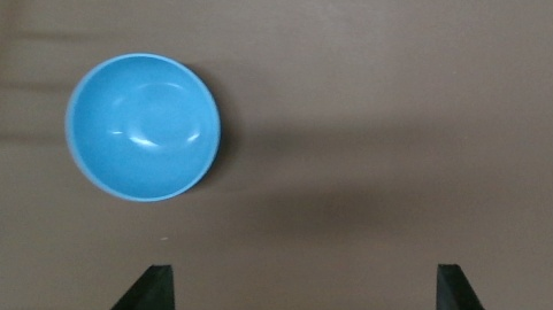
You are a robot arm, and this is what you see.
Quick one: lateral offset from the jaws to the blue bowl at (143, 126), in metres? For the blue bowl at (143, 126): 0.179 metres to the left.
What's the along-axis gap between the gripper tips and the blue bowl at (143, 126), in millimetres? 274 millimetres more.
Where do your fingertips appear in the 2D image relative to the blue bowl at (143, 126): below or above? In the 2D image, the fingertips are below the blue bowl at (143, 126).
